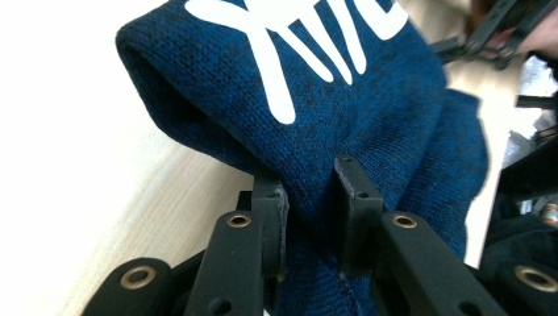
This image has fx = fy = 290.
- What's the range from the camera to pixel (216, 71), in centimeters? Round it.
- Approx. 8 centimeters.
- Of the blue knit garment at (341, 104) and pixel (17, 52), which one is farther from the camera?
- Pixel (17, 52).
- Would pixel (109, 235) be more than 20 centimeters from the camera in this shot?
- No.
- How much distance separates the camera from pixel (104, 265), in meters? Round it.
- Approx. 0.15 meters.
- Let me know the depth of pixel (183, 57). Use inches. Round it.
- Approx. 3 inches.
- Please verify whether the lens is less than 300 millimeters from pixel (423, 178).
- Yes.
